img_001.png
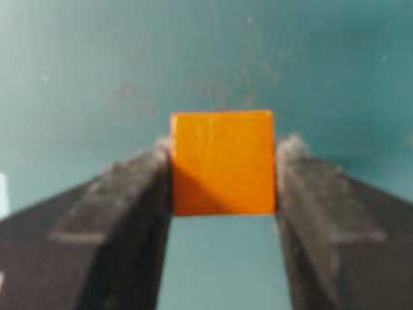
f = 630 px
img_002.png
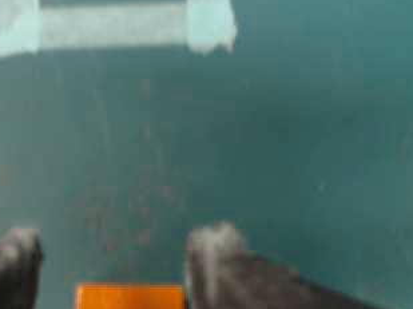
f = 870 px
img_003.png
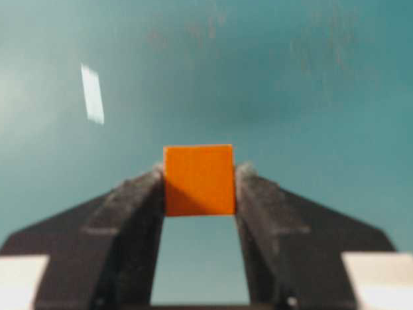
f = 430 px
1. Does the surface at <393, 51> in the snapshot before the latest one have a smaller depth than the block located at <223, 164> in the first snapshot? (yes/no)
No
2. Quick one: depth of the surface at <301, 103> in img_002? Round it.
23 cm
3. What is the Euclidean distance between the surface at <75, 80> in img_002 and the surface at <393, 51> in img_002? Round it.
8 cm
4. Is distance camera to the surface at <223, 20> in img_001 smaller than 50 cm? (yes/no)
Yes
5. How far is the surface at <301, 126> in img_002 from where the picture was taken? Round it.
23 cm
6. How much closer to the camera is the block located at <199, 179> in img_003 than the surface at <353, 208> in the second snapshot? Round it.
8 cm
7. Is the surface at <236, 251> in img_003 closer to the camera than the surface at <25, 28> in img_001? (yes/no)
No
